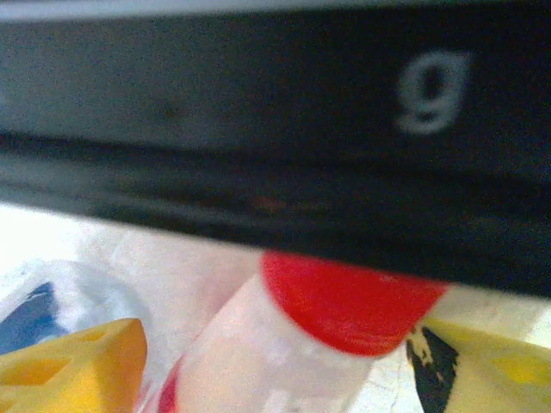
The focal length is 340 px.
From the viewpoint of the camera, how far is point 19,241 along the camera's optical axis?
13.3 cm

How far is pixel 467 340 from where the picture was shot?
2.92 inches

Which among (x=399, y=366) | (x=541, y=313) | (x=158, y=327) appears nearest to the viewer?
(x=541, y=313)

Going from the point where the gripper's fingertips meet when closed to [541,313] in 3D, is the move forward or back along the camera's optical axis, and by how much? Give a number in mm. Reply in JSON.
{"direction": "back", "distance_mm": 19}

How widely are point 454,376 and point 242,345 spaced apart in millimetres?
62

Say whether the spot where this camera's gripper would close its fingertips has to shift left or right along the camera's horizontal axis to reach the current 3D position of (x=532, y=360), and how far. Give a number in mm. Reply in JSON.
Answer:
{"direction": "right", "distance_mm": 52}

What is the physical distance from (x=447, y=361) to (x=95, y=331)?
82 millimetres

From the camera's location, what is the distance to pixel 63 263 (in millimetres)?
132

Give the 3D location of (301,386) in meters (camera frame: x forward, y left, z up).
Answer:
(0.112, -0.010, -0.060)

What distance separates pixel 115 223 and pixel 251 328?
0.178ft

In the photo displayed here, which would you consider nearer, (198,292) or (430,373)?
(430,373)

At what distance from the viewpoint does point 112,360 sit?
7.5 cm

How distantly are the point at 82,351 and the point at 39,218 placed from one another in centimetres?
7.0

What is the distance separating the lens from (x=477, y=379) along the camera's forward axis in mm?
63

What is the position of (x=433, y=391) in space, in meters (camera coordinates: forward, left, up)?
(0.080, -0.039, -0.044)

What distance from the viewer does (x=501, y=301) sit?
0.076m

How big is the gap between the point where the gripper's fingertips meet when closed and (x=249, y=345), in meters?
0.021

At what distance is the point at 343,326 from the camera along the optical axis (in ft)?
0.318

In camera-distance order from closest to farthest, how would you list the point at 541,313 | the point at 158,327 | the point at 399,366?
the point at 541,313 → the point at 399,366 → the point at 158,327

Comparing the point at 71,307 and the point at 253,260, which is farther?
the point at 71,307

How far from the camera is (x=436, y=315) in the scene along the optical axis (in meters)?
0.086

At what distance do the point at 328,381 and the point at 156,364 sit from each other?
87mm

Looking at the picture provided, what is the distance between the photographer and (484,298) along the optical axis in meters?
0.077

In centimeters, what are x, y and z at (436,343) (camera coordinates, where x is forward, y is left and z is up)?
(7.8, -3.8, -3.2)

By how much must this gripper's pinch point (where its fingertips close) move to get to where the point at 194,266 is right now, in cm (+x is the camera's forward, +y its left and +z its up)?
(1.3, 2.6, 1.7)

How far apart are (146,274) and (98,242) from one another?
0.065 feet

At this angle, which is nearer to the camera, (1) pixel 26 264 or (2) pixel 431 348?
(2) pixel 431 348
